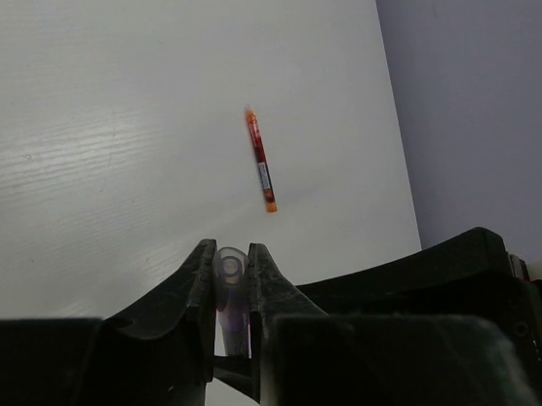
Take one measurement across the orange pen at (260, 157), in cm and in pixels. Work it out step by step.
Actual size ≈ 11.8 cm
Opposite edges: (248, 108), (273, 211)
Apparent size = √((273 − 248)² + (211 − 108)²) = 106 px
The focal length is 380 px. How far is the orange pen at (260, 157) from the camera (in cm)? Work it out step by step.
Distance = focal length × actual size ÷ apparent size = 380 × 11.8 ÷ 106 = 42.3 cm
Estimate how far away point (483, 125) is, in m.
0.623
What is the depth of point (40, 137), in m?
0.272
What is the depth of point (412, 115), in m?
0.693
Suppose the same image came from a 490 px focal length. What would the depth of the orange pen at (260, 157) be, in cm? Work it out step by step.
Distance = focal length × actual size ÷ apparent size = 490 × 11.8 ÷ 106 = 54.5 cm
